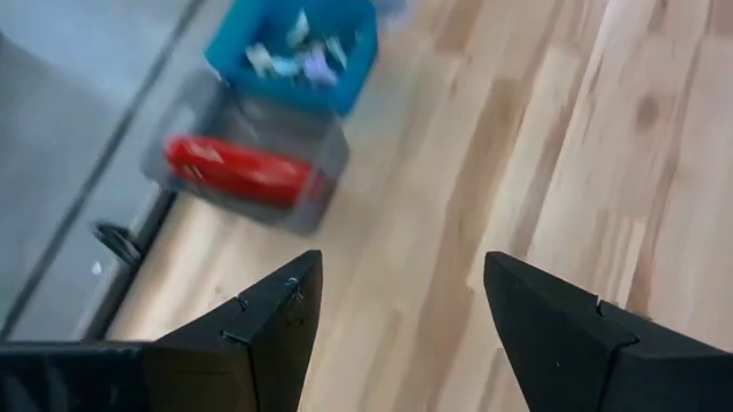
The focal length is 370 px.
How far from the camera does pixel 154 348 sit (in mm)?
37

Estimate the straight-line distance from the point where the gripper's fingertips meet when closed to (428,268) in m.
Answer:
0.272

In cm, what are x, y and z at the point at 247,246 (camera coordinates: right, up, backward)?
(-14.0, -4.3, -42.7)

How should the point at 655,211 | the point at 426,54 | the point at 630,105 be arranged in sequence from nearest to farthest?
the point at 655,211, the point at 630,105, the point at 426,54

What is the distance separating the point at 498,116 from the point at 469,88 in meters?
0.048

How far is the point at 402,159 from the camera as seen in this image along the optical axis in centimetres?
41.5

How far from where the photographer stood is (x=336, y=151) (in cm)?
39.5

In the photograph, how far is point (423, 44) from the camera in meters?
0.452

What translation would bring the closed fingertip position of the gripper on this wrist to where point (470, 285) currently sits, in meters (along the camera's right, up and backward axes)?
(0.088, -0.055, -0.250)

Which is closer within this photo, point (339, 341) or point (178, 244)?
point (339, 341)

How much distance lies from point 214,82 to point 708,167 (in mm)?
520

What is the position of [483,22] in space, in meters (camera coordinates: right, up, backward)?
(0.138, 0.224, -0.441)

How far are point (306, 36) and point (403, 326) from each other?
1.227 feet

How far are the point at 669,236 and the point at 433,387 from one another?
10.03 inches

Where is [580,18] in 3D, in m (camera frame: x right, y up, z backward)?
(0.238, 0.214, -0.412)

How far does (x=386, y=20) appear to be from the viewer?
1.558 ft

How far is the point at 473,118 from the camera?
40.9cm

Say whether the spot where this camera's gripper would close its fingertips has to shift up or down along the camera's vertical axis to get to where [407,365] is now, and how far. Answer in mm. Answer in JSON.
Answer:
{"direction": "down", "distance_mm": 130}

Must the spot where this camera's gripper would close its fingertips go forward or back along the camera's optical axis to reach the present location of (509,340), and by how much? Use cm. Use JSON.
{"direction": "back", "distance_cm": 1.9}

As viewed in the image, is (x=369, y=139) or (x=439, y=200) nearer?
(x=439, y=200)

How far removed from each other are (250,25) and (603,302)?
1.726ft

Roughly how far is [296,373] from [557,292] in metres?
0.059

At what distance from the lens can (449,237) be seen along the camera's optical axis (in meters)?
0.378

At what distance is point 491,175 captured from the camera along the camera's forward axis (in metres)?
0.386

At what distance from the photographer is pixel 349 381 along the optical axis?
0.359 meters

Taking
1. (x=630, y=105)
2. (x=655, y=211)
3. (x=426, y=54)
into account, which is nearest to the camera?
(x=655, y=211)

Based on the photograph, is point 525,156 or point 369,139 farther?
point 369,139
